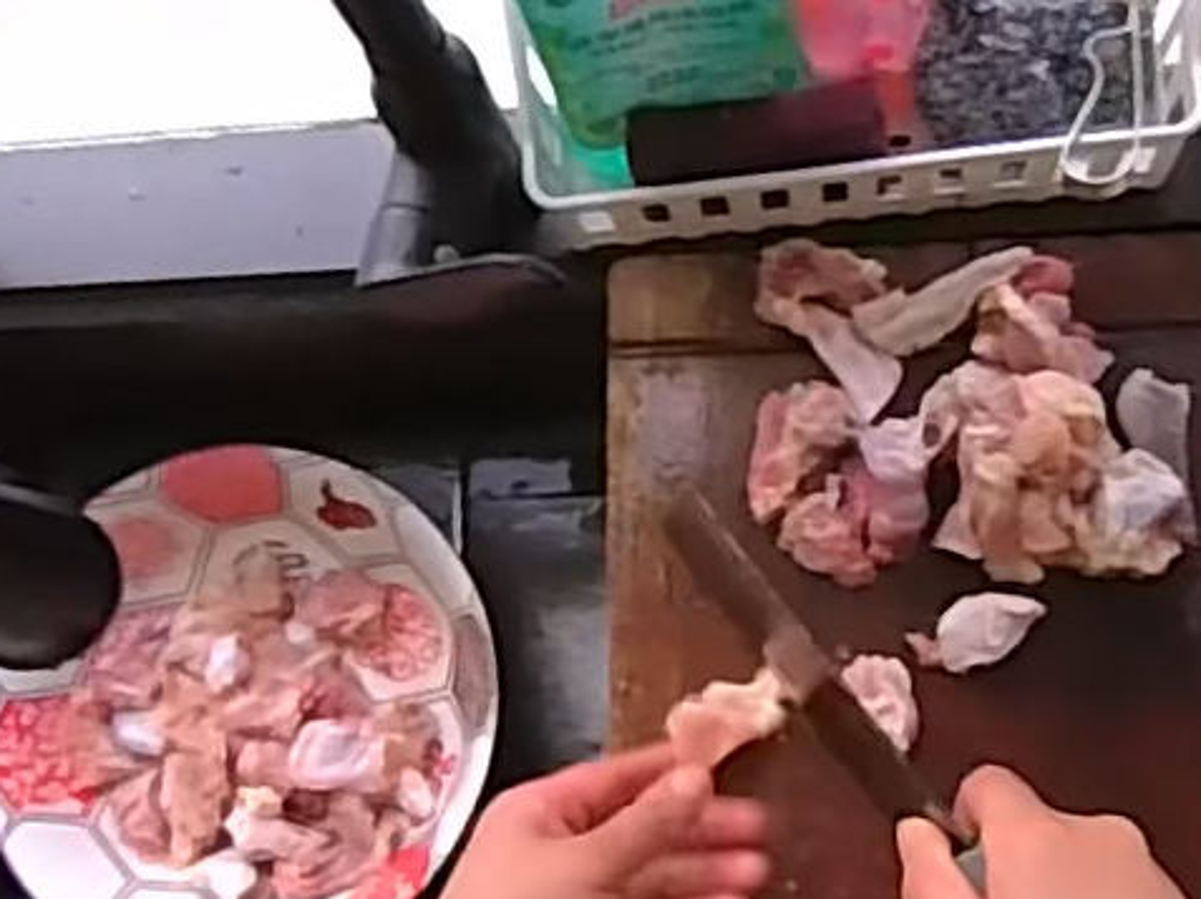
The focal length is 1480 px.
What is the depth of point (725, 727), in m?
0.571
